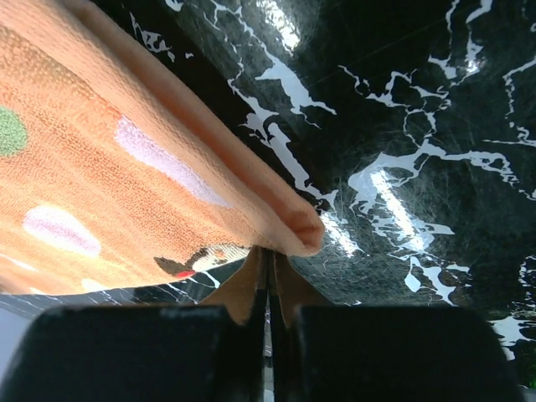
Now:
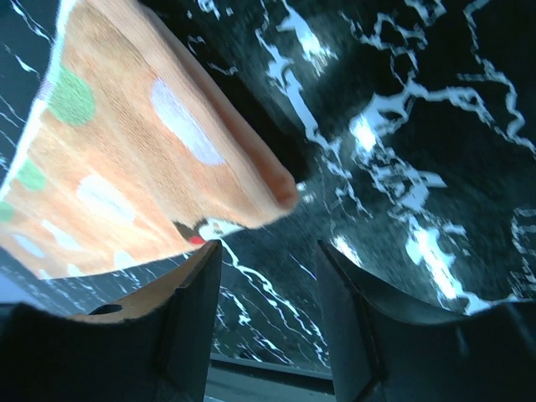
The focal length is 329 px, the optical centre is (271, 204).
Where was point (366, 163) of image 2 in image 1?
[365, 212]
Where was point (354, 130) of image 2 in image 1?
[353, 183]
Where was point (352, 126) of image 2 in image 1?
[351, 179]
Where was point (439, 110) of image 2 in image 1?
[456, 168]
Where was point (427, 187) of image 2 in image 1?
[433, 234]
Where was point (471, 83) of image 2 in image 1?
[499, 146]
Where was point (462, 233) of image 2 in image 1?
[466, 270]
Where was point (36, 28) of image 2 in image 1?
out of view
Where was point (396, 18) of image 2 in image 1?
[414, 74]
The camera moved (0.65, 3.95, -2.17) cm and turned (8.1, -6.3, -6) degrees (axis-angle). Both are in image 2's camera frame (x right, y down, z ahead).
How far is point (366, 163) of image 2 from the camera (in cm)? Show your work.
Match in image 1: (365, 212)
Lens distortion: small
Without the rotation = (365, 212) rotated by (-8.1, 6.3, 6) degrees = (403, 273)
Parallax in y = 273 - 163 = 110 px
Pixels from centre = 273 - 204 = 69 px
Depth = (focal length × move down - pixels from centre × move ahead) / parallax = (329 × 3.95 - 69 × (-2.17)) / 110 = (1299.55 - (-149.73)) / 110 = 1449.28 / 110 = 13.2 cm
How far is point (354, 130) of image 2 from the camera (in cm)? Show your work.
Match in image 1: (353, 183)
Lens distortion: small
Without the rotation = (353, 183) rotated by (-8.1, 6.3, 6) degrees = (392, 241)
Parallax in y = 241 - 130 = 111 px
Pixels from centre = 241 - 204 = 37 px
Depth = (focal length × move down - pixels from centre × move ahead) / parallax = (329 × 3.95 - 37 × (-2.17)) / 111 = (1299.55 - (-80.29)) / 111 = 1379.84 / 111 = 12.4 cm
